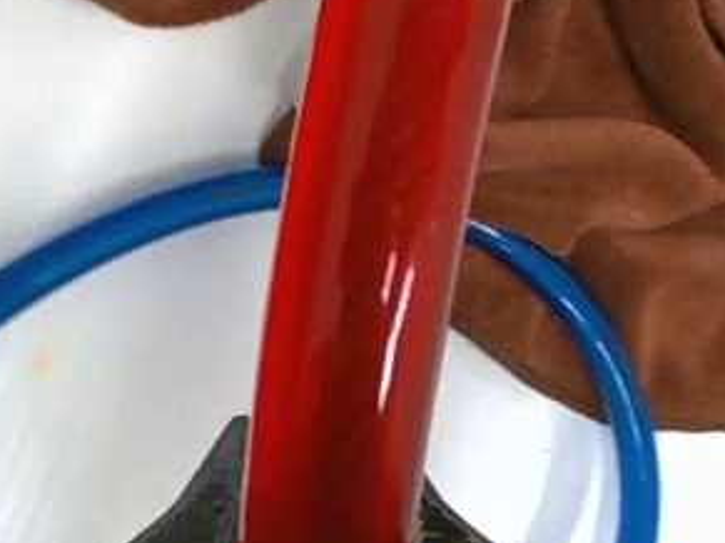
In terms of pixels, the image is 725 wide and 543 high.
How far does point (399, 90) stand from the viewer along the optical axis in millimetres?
80

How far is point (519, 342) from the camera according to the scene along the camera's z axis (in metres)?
0.308

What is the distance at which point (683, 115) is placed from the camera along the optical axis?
31.2 centimetres

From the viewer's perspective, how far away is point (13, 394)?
263 millimetres

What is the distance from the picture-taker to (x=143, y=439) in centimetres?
27.5

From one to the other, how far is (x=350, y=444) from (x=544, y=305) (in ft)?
0.770

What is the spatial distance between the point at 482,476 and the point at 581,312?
0.180ft

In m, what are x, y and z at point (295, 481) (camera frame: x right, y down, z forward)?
(-0.005, 0.016, 0.081)

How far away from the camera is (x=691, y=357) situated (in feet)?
1.071

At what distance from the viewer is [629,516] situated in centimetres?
30.5

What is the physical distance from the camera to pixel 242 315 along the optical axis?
0.285 meters

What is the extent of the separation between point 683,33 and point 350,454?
0.833 ft

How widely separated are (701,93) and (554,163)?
5.3 cm

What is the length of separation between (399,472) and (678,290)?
250mm

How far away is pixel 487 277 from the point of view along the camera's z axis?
11.97 inches

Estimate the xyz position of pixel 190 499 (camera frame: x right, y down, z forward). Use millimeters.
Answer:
(-18, 24, 110)

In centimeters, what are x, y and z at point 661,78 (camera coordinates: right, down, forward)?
(8.5, -5.5, 31.0)

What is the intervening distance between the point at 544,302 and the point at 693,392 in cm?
5.9
